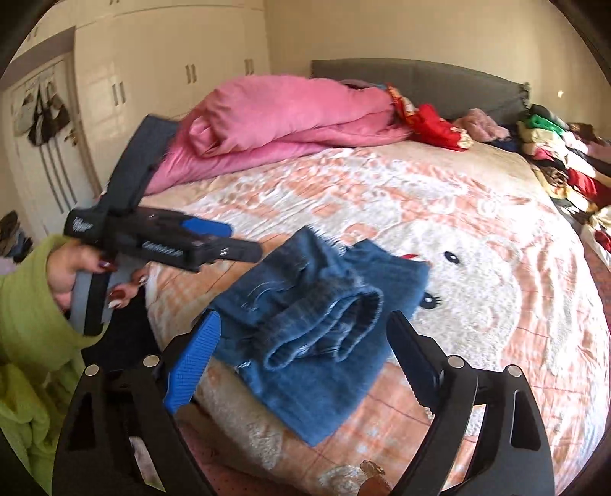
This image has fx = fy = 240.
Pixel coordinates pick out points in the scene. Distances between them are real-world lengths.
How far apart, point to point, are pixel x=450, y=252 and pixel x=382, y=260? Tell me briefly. As the crow flies, pixel x=450, y=252 to pixel x=382, y=260 is 14.2 cm.
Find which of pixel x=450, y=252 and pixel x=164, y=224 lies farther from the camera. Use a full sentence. Of pixel x=450, y=252 and pixel x=164, y=224, the one with the larger depth is pixel x=450, y=252.
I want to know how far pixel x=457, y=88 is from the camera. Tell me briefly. Pixel x=457, y=88 lies at roughly 125.7 cm from the camera.
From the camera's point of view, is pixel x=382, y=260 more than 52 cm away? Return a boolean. False
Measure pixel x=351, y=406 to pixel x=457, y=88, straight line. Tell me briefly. distance from pixel x=351, y=406 to pixel x=457, y=88 is roughly 220.1 cm
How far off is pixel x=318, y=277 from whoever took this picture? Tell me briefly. Looking through the camera, pixel x=318, y=277 is about 23.3 cm away.
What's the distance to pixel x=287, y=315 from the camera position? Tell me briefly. Pixel x=287, y=315 lies at roughly 20.5 cm from the camera.
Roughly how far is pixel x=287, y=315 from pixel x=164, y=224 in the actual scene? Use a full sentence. The vector from pixel x=287, y=315 to pixel x=164, y=224 has a length of 12.9 cm.
